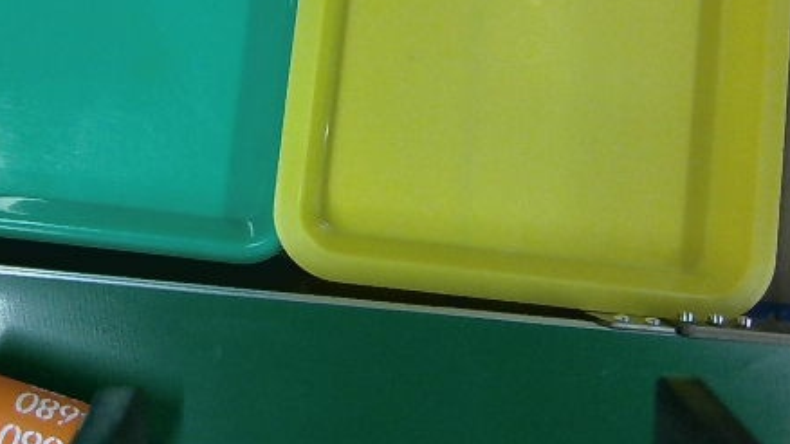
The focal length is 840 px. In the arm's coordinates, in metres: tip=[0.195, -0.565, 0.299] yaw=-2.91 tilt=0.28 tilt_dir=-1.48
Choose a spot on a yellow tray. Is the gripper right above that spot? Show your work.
Yellow tray: at (534, 116)
Going straight down, the gripper lands at: (342, 305)
Error right in the image ≈ 0.112 m
Error up in the image ≈ 0.094 m
Image right, in the arm's axes = (cos(yaw), sin(yaw)) = (cos(-2.91), sin(-2.91)) = (-0.973, -0.230)
Image up, in the arm's axes = (-sin(yaw), cos(yaw)) = (0.230, -0.973)
Move = error right × image right + error up × image up = 0.112 × (-0.973, -0.230) + 0.094 × (0.230, -0.973) = (-0.087, -0.117) m
Target = tip + move = (0.195, -0.565) + (-0.087, -0.117) = (0.108, -0.682) m
Length of the move = √((-0.087)² + (-0.117)²) = 0.146 m
Lined up (within 0.02 m)? 0.146 ≥ 0.02, so no
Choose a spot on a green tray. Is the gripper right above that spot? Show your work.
Green tray: at (65, 35)
Going straight down, the gripper lands at: (342, 305)
Error right in the image ≈ -0.146 m
Error up in the image ≈ 0.144 m
Image right, in the arm's axes = (cos(yaw), sin(yaw)) = (cos(-2.91), sin(-2.91)) = (-0.973, -0.230)
Image up, in the arm's axes = (-sin(yaw), cos(yaw)) = (0.230, -0.973)
Move = error right × image right + error up × image up = -0.146 × (-0.973, -0.230) + 0.144 × (0.230, -0.973) = (0.175, -0.107) m
Target = tip + move = (0.195, -0.565) + (0.175, -0.107) = (0.370, -0.672) m
Length of the move = √(0.175² + (-0.107)²) = 0.205 m
Lined up (within 0.02 m)? 0.205 ≥ 0.02, so no
